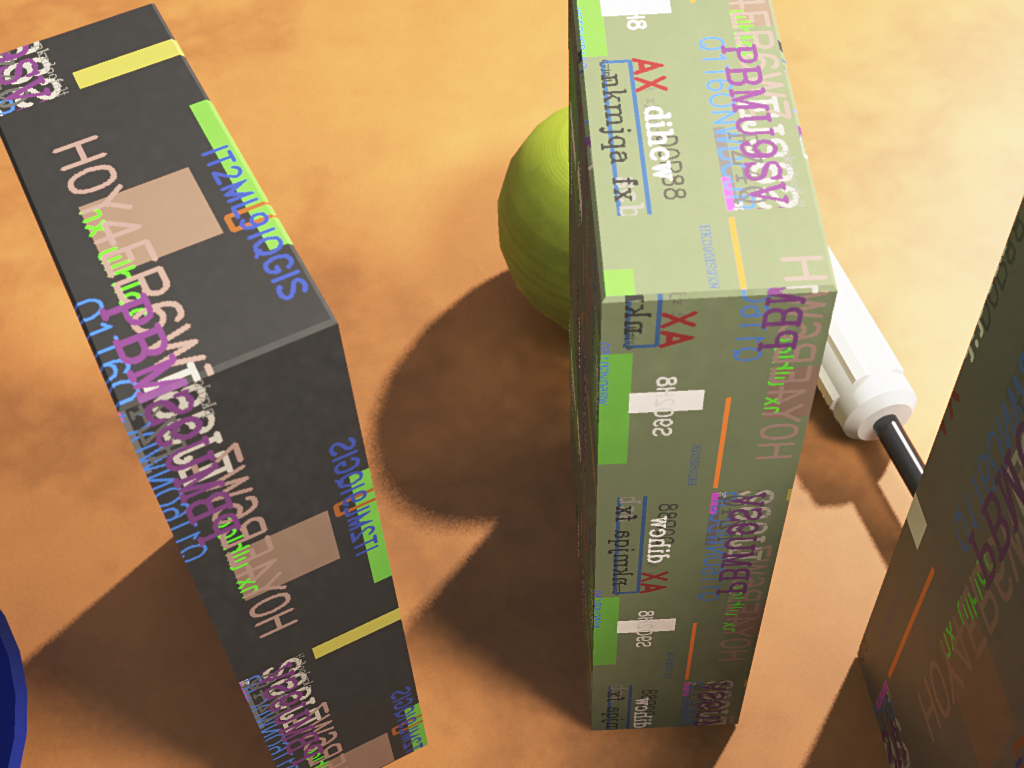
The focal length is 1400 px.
Tell which is farther away: point column 846, row 418 or point column 341, row 512.
Answer: point column 846, row 418
Estimate how far from the lens the box at column 685, row 344 is. (in cm) Just the number.
Answer: 24.2
How much distance separates the camera from point column 417, row 304 in cm? Just the number.
Answer: 46.6
Estimate the distance from the camera to point column 737, row 51. (in cm) Just the number.
Answer: 26.7
Is point column 436, row 3 nearer to the camera than point column 36, row 467, or the other way round?
Answer: point column 36, row 467
What is the distance between point column 1019, row 405 and the box at column 685, row 344, measured point to point in cm? Just the number.
Answer: 6.4
Could you estimate how far point column 1019, row 405 is from the camera in cm? Just the number.
Answer: 25.5
